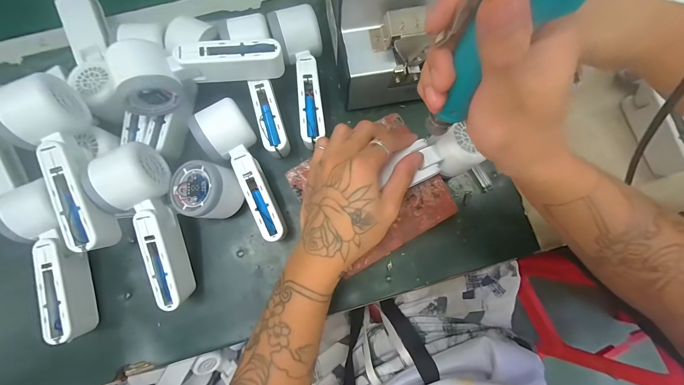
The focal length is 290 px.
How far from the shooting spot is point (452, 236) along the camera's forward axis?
1.129 ft

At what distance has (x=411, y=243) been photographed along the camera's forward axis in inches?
13.26

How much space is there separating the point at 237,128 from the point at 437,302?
40.5cm

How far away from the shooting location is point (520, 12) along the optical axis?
130mm

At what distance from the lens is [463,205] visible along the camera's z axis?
0.345 metres

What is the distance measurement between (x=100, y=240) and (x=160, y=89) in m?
0.154

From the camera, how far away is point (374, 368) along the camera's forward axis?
418mm

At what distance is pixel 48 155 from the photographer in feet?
0.848

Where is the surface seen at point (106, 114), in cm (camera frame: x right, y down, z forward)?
(-26.5, -8.8, 32.7)

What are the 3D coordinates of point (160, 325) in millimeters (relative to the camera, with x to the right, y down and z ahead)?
(-199, 146, 319)

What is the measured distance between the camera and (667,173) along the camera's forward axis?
34.7cm

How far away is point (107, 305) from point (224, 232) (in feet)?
0.488

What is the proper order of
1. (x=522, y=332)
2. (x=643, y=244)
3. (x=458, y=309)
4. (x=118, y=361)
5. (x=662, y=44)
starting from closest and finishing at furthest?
1. (x=643, y=244)
2. (x=662, y=44)
3. (x=118, y=361)
4. (x=458, y=309)
5. (x=522, y=332)

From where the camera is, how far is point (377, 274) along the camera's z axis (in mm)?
334

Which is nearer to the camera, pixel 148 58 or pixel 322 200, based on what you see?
pixel 322 200

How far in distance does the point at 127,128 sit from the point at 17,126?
0.083m

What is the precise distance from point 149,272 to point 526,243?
409 millimetres

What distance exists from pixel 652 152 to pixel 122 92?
0.584m

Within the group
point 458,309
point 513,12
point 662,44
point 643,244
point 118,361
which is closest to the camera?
point 513,12

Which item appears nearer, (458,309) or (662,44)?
(662,44)

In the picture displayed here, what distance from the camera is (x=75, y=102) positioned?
11.44 inches

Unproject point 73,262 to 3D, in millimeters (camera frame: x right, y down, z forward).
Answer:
(-282, 73, 306)

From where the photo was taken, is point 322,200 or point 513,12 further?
point 322,200
